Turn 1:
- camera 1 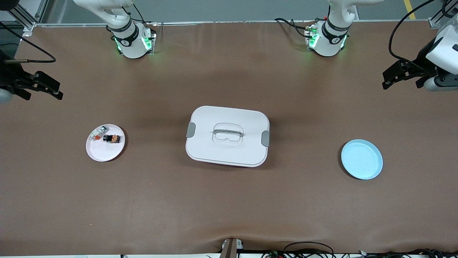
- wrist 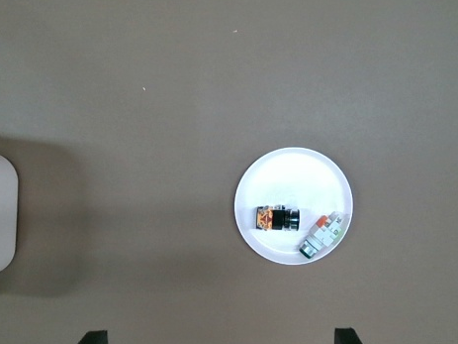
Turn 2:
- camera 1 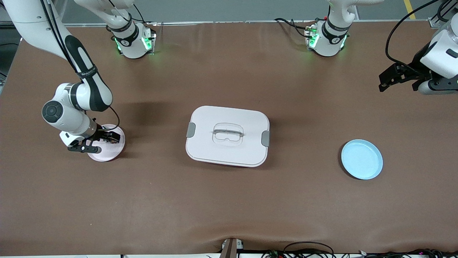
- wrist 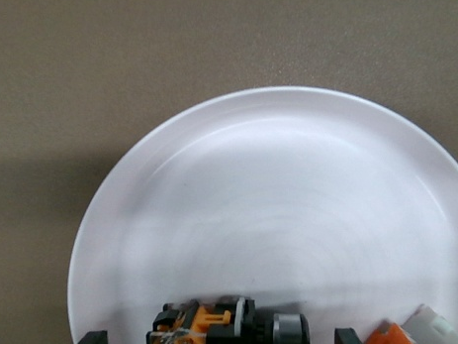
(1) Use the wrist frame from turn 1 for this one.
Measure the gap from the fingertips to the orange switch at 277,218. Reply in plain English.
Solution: Measured at the fingertips, my distance to the orange switch at 277,218 is 43.1 cm.
